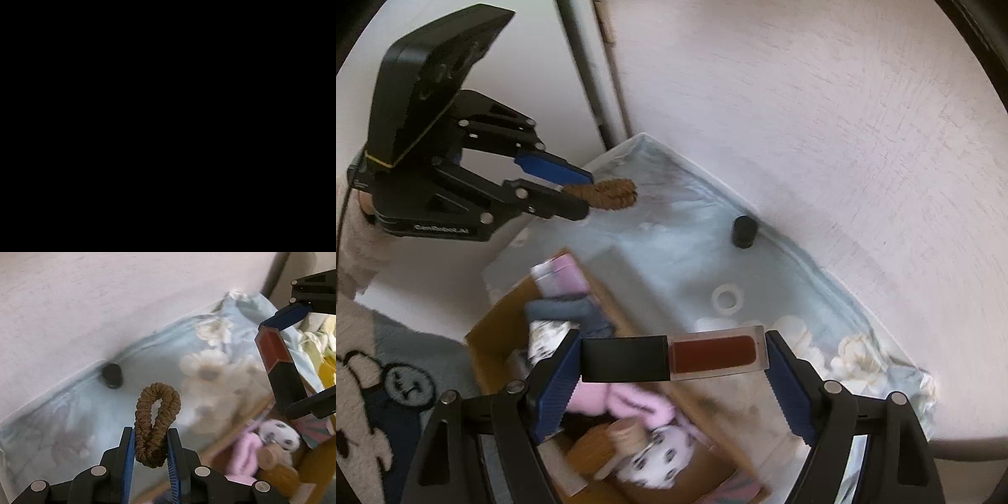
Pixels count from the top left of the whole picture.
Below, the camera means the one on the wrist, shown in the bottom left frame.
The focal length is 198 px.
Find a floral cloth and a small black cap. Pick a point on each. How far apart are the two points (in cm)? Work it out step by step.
Floral cloth: pixel (73, 418), depth ≈ 32.7 cm
Small black cap: pixel (113, 376), depth ≈ 34.2 cm
Gap in the image plane ≈ 10.2 cm
Depth gap = 34.2 - 32.7 = 1.5 cm
Total distance = sqrt(gap in the image plane^2 + depth gap^2) = sqrt(10.2^2 + 1.5^2) = 10.3 cm
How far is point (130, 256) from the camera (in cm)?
20.6
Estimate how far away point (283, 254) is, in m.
0.367
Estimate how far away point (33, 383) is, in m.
0.288
